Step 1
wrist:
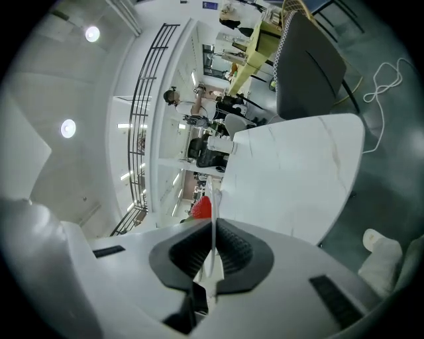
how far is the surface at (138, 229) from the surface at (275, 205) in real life 2.51 metres
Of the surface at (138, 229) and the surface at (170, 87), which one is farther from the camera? the surface at (170, 87)
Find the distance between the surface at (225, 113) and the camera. 1.47 metres
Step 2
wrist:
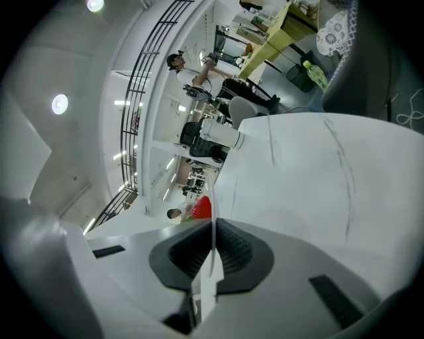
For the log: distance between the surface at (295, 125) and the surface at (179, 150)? 3.01 metres
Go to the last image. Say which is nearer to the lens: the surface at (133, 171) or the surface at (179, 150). the surface at (179, 150)
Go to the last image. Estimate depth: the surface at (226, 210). 0.37 metres
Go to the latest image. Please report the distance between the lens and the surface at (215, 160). 2.95 metres
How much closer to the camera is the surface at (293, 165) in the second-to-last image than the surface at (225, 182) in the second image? 0.30 metres
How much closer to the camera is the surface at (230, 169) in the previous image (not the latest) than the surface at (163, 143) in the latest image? 2.09 metres
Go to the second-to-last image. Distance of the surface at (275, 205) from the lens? 0.22 metres
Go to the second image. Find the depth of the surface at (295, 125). 0.17 metres
